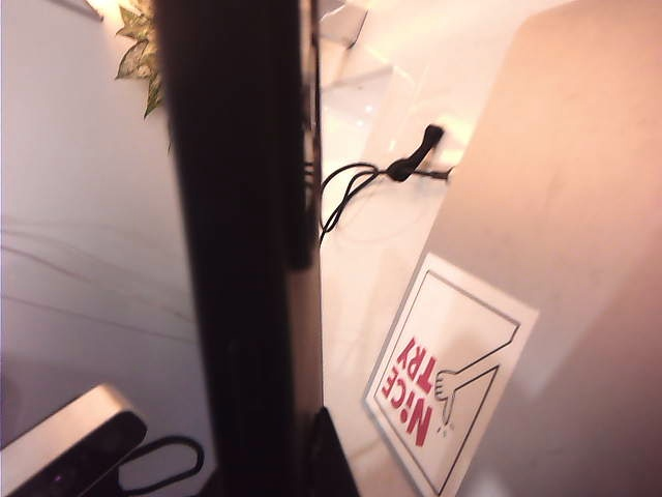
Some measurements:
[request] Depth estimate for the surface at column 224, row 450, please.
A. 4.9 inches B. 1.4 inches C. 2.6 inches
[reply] C.
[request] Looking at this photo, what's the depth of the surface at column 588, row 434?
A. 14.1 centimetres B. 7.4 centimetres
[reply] A.
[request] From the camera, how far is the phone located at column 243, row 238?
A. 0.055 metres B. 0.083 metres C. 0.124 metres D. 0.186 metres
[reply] A.
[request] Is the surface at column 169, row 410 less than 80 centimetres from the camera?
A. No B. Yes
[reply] A.
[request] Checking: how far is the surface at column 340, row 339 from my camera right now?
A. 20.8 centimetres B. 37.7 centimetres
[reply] B.
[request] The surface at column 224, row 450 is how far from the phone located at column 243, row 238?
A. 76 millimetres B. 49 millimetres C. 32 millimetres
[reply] C.
